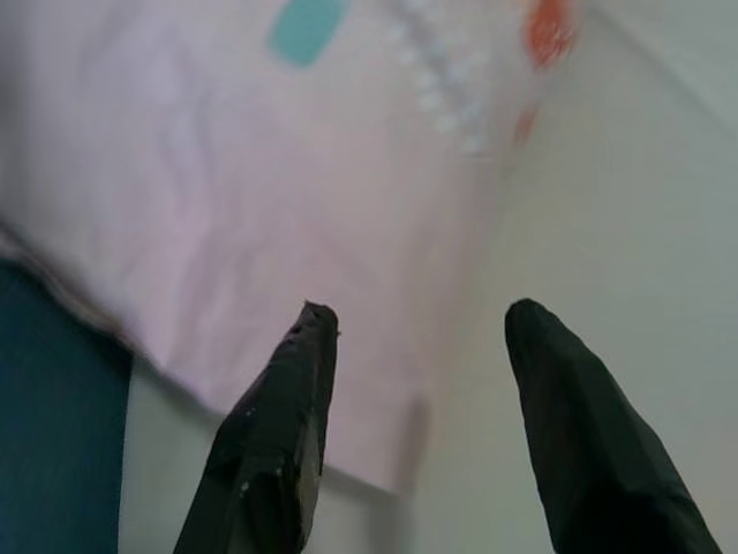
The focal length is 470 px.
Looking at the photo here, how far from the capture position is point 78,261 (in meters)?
0.202

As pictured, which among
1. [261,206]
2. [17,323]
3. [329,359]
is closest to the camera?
[329,359]

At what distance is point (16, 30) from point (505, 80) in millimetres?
200

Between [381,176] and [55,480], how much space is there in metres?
0.247

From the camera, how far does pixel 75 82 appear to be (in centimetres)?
18.0

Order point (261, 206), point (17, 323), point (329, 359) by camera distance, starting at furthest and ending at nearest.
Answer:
point (17, 323)
point (261, 206)
point (329, 359)

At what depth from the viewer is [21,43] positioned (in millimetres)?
183

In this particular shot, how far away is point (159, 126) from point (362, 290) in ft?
0.324

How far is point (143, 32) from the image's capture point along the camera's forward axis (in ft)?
0.579

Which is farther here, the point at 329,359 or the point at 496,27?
the point at 496,27

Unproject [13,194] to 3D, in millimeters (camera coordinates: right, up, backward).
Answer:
(-160, 37, -205)

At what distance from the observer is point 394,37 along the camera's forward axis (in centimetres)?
18.3

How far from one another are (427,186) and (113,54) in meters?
0.130

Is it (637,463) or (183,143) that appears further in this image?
(183,143)

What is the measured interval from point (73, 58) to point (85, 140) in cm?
3.1

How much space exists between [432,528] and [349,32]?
20.0cm

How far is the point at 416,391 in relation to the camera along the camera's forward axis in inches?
7.40

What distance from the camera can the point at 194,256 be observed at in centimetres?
17.8

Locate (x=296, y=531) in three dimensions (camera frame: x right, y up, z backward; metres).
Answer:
(-0.012, -0.038, -0.071)

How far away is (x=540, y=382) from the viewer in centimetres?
8.7

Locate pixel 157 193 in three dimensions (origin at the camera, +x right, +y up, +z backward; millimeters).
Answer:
(-84, 32, -181)

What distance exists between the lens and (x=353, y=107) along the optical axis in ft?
0.585

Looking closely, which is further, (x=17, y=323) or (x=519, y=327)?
(x=17, y=323)
